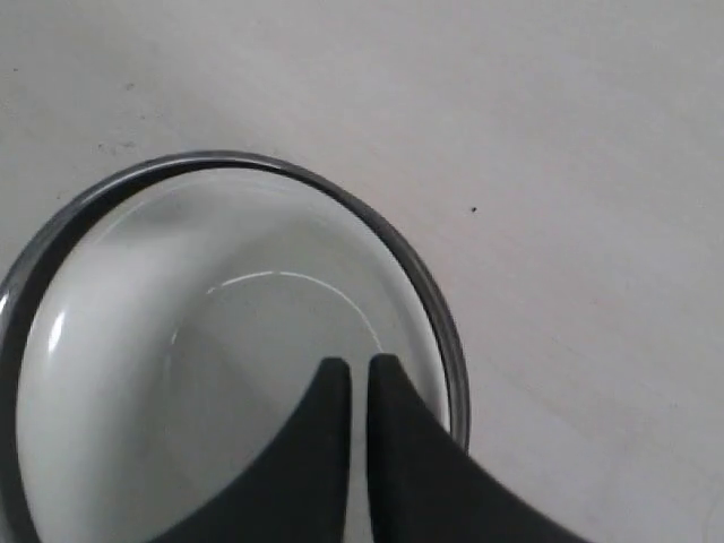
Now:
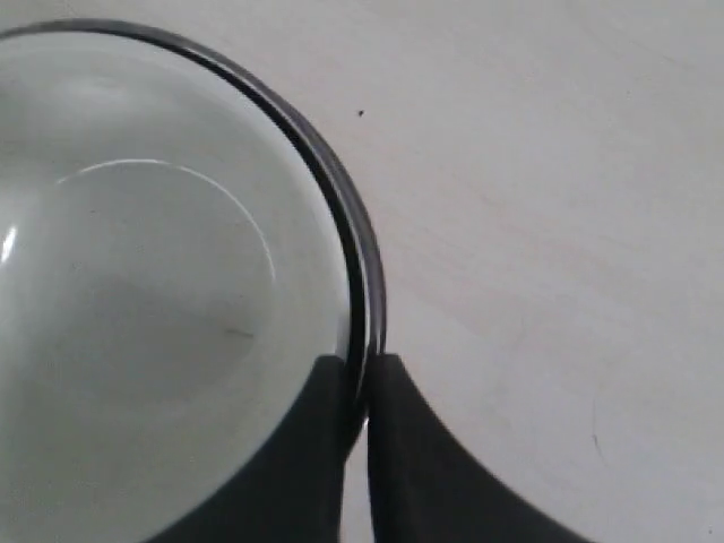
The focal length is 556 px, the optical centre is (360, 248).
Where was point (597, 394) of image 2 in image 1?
[700, 510]
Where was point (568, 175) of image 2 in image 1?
[671, 283]
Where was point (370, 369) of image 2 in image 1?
on the gripper
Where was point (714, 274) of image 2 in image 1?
out of view
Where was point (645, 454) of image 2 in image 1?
out of view
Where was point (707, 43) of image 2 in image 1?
out of view
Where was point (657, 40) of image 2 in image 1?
out of view
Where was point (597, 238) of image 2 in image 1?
[702, 347]
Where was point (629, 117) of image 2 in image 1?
out of view
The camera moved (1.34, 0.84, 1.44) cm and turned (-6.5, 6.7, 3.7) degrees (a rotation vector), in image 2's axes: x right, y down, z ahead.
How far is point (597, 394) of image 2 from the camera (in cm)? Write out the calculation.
Match in image 1: (700, 510)
Lens distortion: small
With the camera's turn undone = (700, 510) rotated by (6.5, -6.7, -3.7) degrees = (617, 406)
Shift in x = 617 − 597 = 20 px
Pixels from centre = 617 − 360 = 257 px
Depth = (focal length × move right − pixels from centre × move ahead) / shift = (556 × 1.34 − 257 × 1.44) / 20 = (745.04 − 370.08) / 20 = 374.96 / 20 = 18.7 cm
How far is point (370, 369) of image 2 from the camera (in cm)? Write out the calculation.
Match in image 1: it moves with the camera, so can't triangulate
Depth ≈ 11.0 cm
